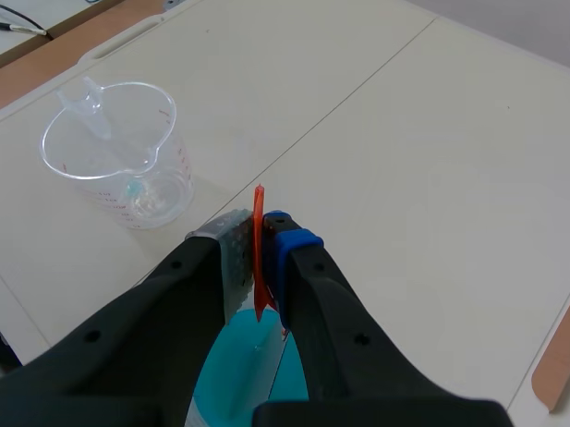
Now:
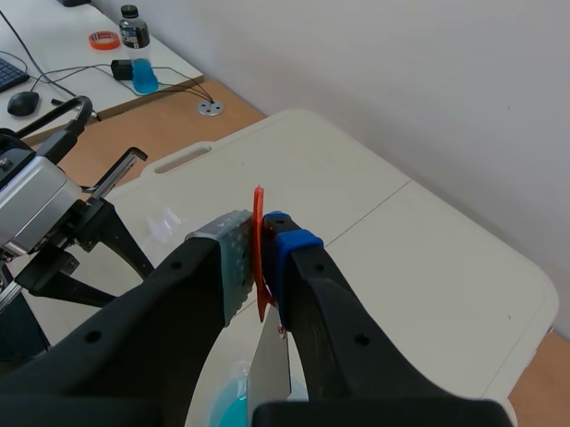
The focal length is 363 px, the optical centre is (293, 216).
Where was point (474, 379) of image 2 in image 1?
[558, 257]
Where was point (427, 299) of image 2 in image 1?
[477, 162]
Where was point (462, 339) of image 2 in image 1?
[534, 207]
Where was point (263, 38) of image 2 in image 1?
out of view
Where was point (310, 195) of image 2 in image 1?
[300, 55]
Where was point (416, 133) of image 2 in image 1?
out of view
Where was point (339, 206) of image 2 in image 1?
[340, 62]
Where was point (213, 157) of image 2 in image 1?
[167, 29]
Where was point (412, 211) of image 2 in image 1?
[442, 54]
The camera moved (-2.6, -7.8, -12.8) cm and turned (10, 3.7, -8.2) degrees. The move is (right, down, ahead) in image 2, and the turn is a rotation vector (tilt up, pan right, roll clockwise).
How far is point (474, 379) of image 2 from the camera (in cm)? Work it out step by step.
Match in image 1: (558, 257)
Lens distortion: small
Without the rotation = (558, 257) rotated by (-10, -3.7, 8.2) degrees = (521, 356)
Disparity in x = 521 - 474 = 47 px
Pixels from centre = 521 - 293 = 228 px
Depth = (focal length * move right - pixels from centre * move ahead) / disparity = (363 * (-2.6) - 228 * (-12.8)) / 47 = (-943.8 - (-2918.4)) / 47 = 1974.6 / 47 = 42.0 cm
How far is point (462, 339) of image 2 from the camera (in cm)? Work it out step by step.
Match in image 1: (534, 207)
Lens distortion: small
Without the rotation = (534, 207) rotated by (-10, -3.7, 8.2) degrees = (500, 302)
Disparity in x = 500 - 462 = 38 px
Pixels from centre = 500 - 293 = 207 px
Depth = (focal length * move right - pixels from centre * move ahead) / disparity = (363 * (-2.6) - 207 * (-12.8)) / 38 = (-943.8 - (-2649.6)) / 38 = 1705.8 / 38 = 44.9 cm
